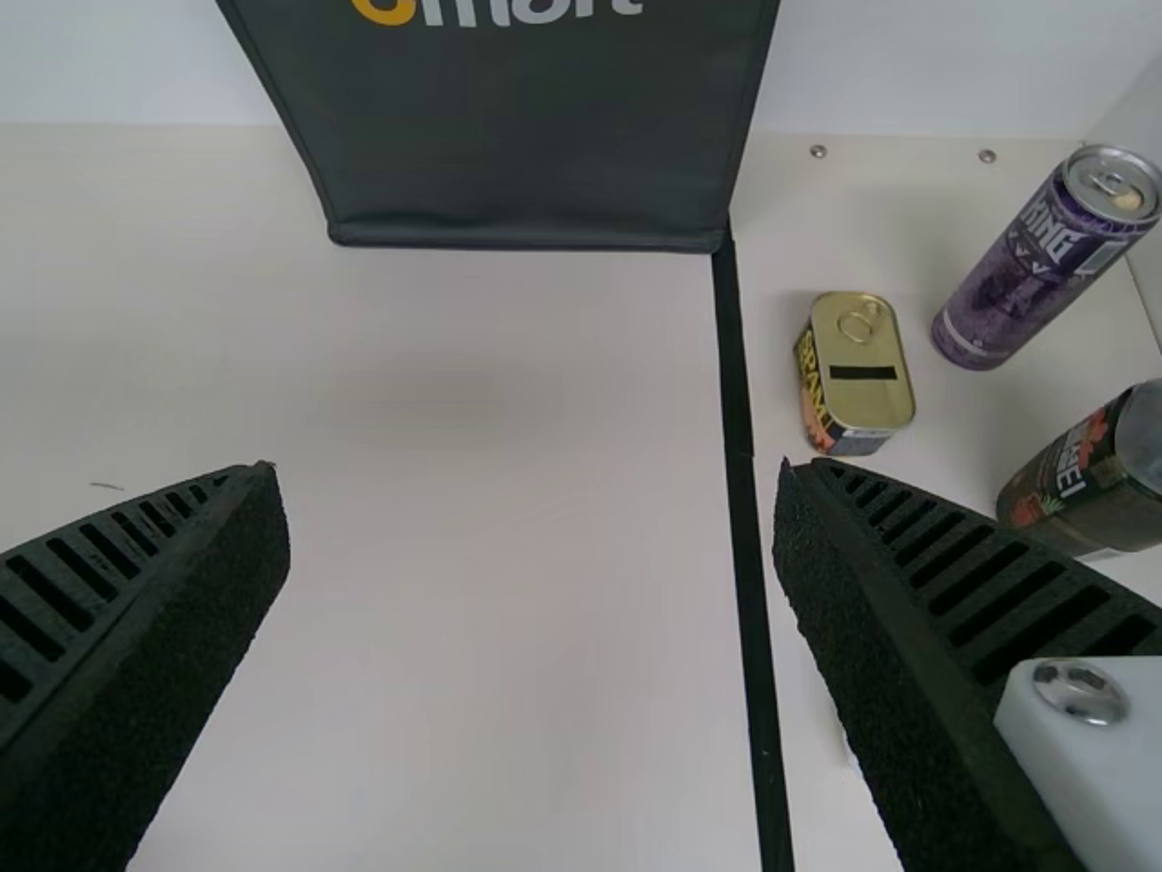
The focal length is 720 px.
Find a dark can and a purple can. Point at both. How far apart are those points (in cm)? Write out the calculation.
Dark can: at (1086, 498), depth: about 37.2 cm
Purple can: at (1095, 208), depth: about 37.2 cm
Gap in the image plane: about 15.3 cm
Depth gap = 37.2 - 37.2 = 0.0 cm
Total distance = sqrt(gap in the image plane^2 + depth gap^2) = sqrt(15.3^2 + 0.0^2) = 15.3 cm
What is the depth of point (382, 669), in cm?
41.2
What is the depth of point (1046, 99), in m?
0.565
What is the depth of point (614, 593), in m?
0.433
